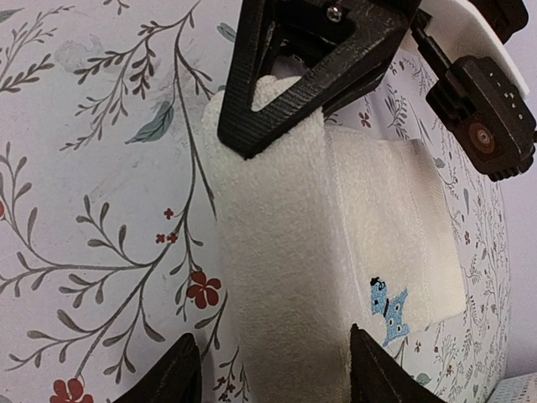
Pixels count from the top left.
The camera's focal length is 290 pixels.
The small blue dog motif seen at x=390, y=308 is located 3.5 inches from the end effector's fingertips.
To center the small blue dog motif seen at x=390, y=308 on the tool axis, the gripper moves 2.7 inches right and 1.3 inches down.
